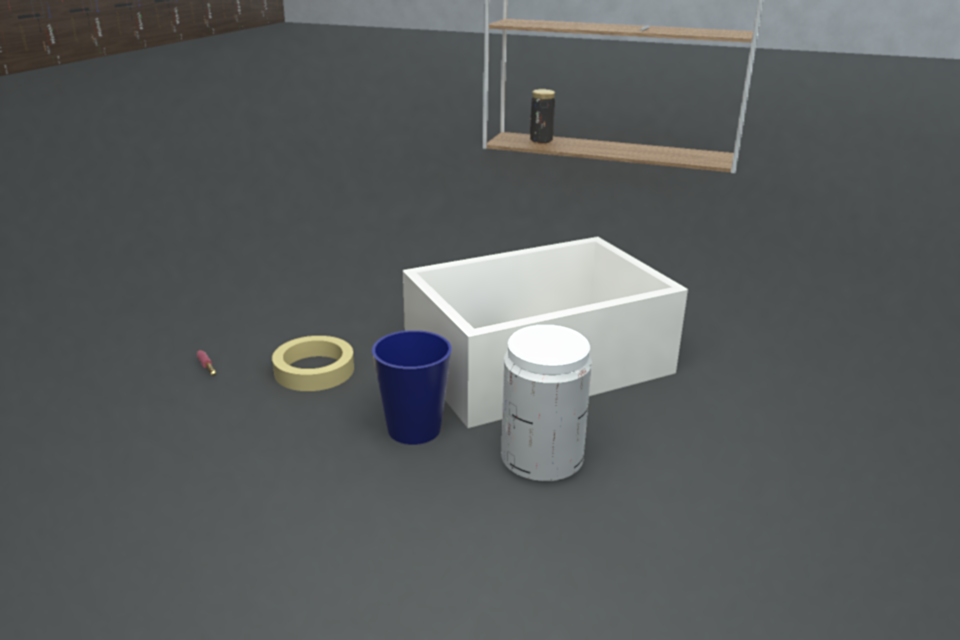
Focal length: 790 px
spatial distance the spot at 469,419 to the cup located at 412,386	0.104 metres
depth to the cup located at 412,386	0.836 metres
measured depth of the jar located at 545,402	0.776 metres
